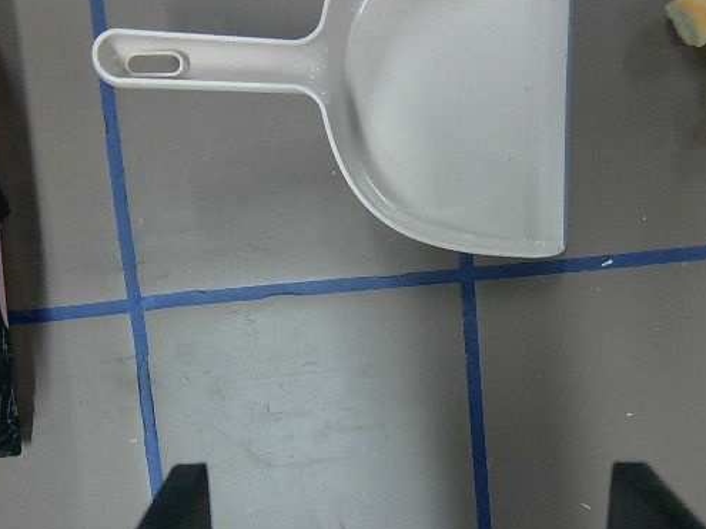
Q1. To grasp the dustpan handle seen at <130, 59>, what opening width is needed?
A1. 2.9 centimetres

